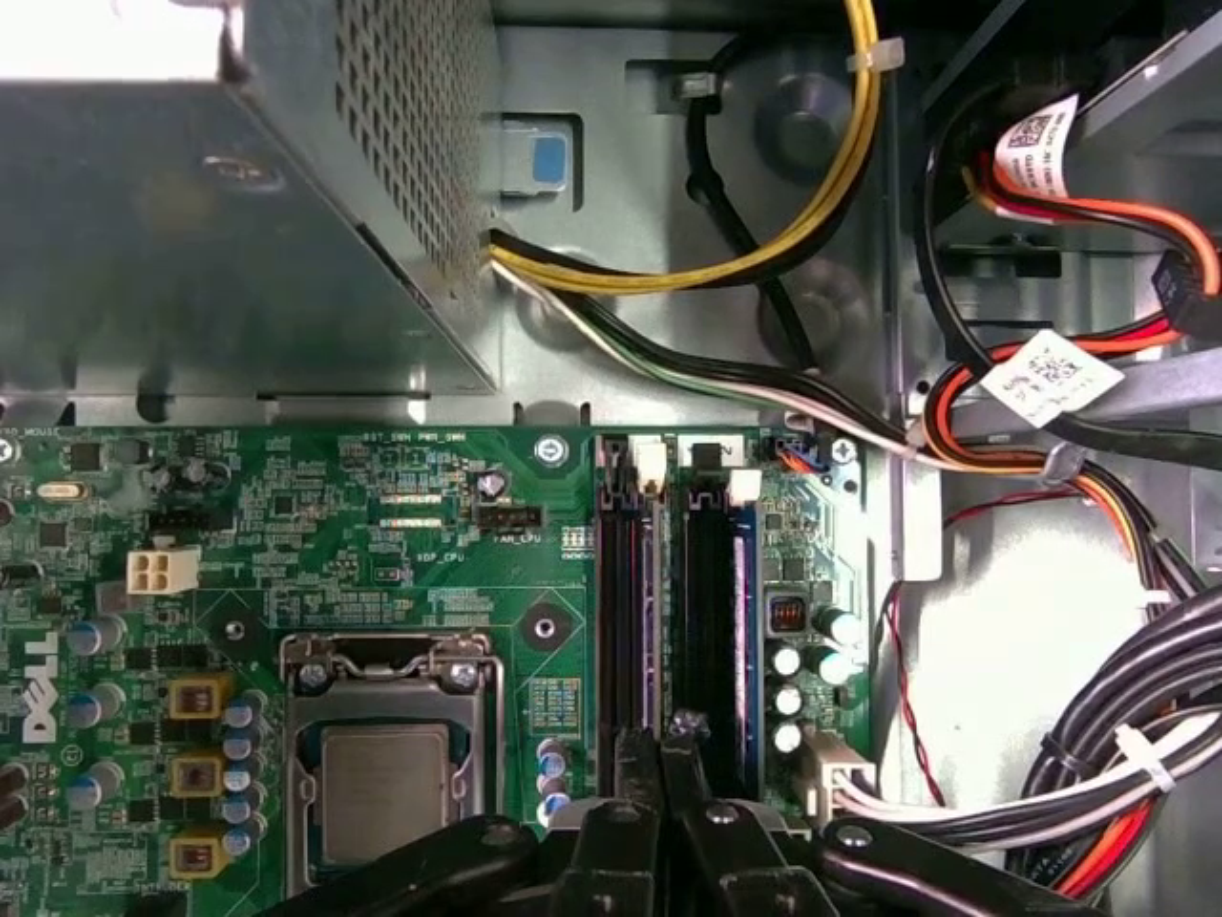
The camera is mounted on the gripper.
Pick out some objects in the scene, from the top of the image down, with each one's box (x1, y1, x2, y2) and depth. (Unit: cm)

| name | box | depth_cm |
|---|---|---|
| yellow and black cable | [491, 0, 882, 296] | 16.9 |
| green motherboard | [0, 428, 869, 917] | 18.2 |
| thin red wire | [882, 489, 1081, 806] | 19.9 |
| black cable bundle | [1008, 586, 1222, 885] | 13.7 |

